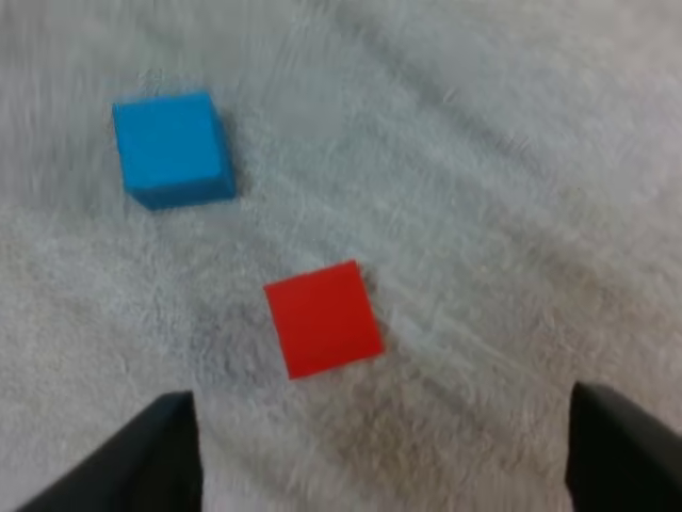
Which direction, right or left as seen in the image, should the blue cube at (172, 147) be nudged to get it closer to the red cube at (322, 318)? right
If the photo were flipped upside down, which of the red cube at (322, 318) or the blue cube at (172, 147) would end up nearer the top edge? the red cube
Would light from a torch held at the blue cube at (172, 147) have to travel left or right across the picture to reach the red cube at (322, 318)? right
